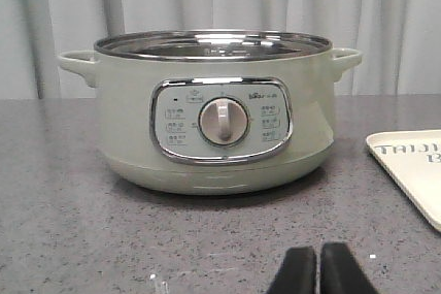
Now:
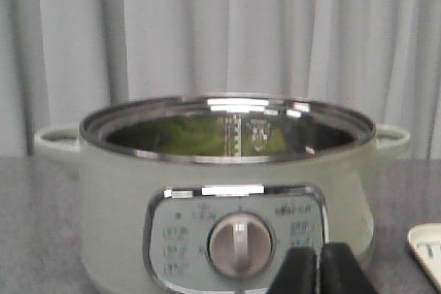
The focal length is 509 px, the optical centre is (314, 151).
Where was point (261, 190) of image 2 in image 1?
[237, 80]
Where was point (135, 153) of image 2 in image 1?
[140, 56]
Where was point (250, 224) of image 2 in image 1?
[230, 105]
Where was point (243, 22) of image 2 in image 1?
out of view
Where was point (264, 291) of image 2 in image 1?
[243, 156]
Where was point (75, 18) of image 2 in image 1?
out of view
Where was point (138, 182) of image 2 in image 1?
[143, 75]
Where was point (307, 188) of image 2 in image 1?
[273, 81]
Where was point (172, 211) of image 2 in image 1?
[170, 97]
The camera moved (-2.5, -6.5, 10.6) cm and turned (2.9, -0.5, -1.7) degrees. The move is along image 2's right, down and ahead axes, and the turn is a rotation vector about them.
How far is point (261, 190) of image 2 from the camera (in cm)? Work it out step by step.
Match in image 1: (237, 80)
Lens distortion: small
Without the rotation = (237, 80) rotated by (-2.9, 0.5, 1.7) degrees = (244, 104)
Shift in y = 104 - 190 = -86 px
Pixels from centre = 104 - 151 = -47 px
Depth = (focal length * move down - pixels from centre * move ahead) / shift = (509 * (-6.5) - (-47) * 10.6) / (-86) = (-3308.5 - (-498.2)) / (-86) = -2810.3 / (-86) = 32.7 cm
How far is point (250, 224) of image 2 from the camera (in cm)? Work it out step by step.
Match in image 1: (230, 105)
Lens distortion: small
Without the rotation = (230, 105) rotated by (-2.9, 0.5, 1.7) degrees = (236, 129)
Shift in y = 129 - 224 = -95 px
Pixels from centre = 129 - 151 = -22 px
Depth = (focal length * move down - pixels from centre * move ahead) / shift = (509 * (-6.5) - (-22) * 10.6) / (-95) = (-3308.5 - (-233.2)) / (-95) = -3075.3 / (-95) = 32.4 cm
